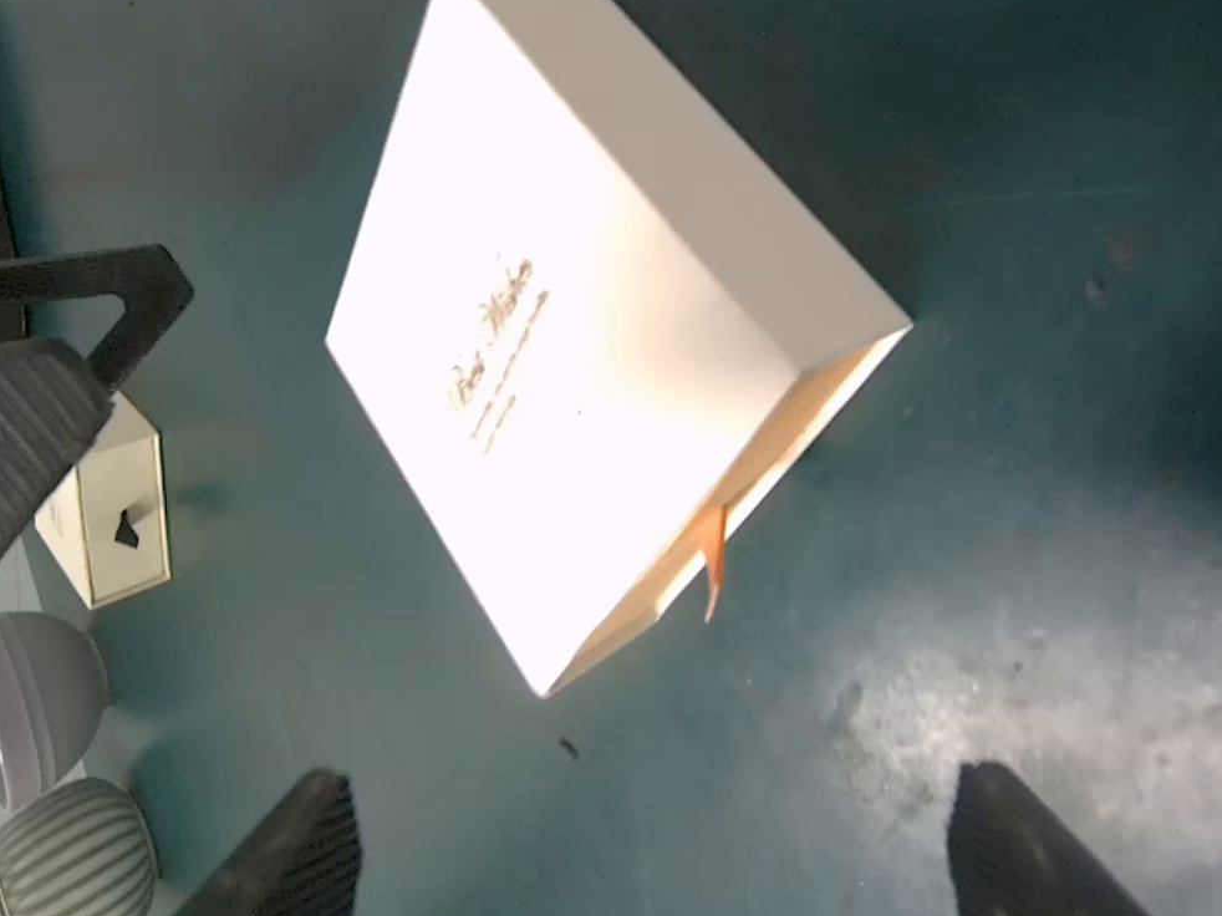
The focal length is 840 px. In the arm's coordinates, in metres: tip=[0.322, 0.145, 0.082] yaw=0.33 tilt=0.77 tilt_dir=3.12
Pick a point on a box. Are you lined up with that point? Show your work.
Box: at (610, 326)
Going straight down, the gripper lands at: (905, 591)
Error right in the image ≈ -0.033 m
Error up in the image ≈ 0.045 m
Image right, in the arm's axes = (cos(yaw), sin(yaw)) = (cos(0.33), sin(0.33)) = (0.946, 0.324)
Image up, in the arm's axes = (-sin(yaw), cos(yaw)) = (-0.324, 0.946)
Move = error right * image right + error up * image up = -0.033 * (0.946, 0.324) + 0.045 * (-0.324, 0.946) = (-0.046, 0.032) m
New position = tip + move = (0.322, 0.145) + (-0.046, 0.032) = (0.276, 0.177) m
Length of the move = sqrt((-0.046)^2 + 0.032^2) = 0.056 m
Lined up (within 0.02 m)? 0.056 >= 0.02, so no
